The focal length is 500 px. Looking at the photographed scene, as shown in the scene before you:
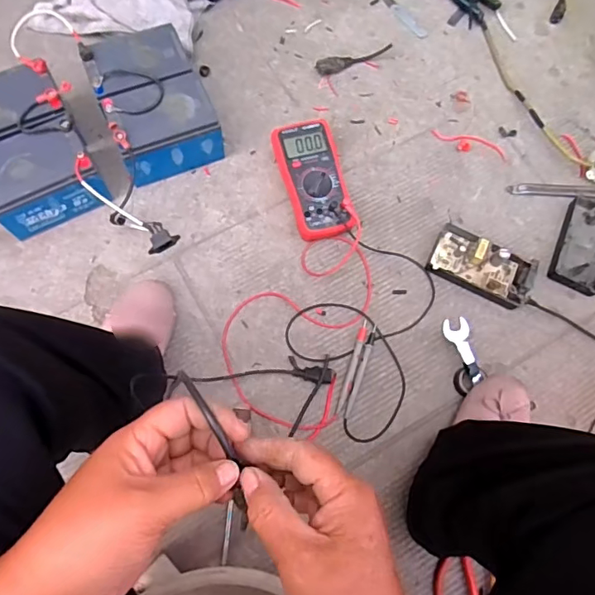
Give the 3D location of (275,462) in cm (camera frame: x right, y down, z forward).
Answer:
(-1.3, 10.1, 31.1)

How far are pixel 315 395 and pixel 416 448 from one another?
155 mm

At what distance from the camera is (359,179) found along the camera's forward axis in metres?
0.822

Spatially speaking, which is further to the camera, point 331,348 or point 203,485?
point 331,348

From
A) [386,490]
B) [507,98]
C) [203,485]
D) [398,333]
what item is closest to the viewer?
[203,485]

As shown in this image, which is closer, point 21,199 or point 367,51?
point 21,199

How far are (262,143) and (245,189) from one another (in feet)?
0.285

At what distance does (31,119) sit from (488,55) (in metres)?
0.777

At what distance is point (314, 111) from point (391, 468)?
1.910ft

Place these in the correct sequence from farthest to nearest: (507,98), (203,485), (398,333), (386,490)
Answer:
(507,98), (398,333), (386,490), (203,485)

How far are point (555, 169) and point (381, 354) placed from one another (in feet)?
1.453

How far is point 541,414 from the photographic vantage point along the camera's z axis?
2.353ft

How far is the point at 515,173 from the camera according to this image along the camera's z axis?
0.841 meters

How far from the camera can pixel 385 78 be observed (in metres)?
0.882

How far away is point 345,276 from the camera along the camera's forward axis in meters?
0.768

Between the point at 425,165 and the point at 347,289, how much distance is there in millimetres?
262

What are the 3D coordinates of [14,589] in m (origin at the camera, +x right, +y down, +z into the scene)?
(-0.134, 0.138, 0.238)

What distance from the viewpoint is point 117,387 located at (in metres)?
0.521

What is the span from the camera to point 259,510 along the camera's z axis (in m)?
0.285

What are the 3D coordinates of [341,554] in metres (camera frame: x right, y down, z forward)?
(0.023, 0.134, 0.266)

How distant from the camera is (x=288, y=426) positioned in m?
0.687

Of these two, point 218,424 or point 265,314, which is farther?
point 265,314

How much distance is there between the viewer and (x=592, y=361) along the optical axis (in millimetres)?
743
